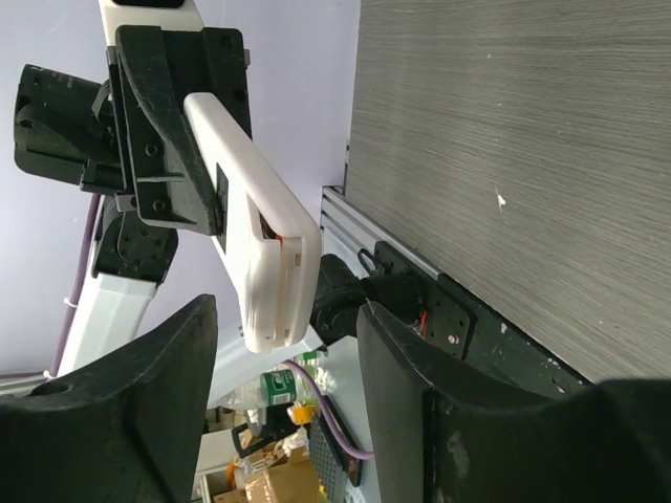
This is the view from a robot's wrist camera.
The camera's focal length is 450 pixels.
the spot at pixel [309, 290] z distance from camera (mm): 149
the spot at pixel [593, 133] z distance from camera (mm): 329
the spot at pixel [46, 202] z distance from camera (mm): 622
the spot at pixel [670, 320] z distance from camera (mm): 296
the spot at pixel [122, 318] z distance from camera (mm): 375
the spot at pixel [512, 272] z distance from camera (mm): 414
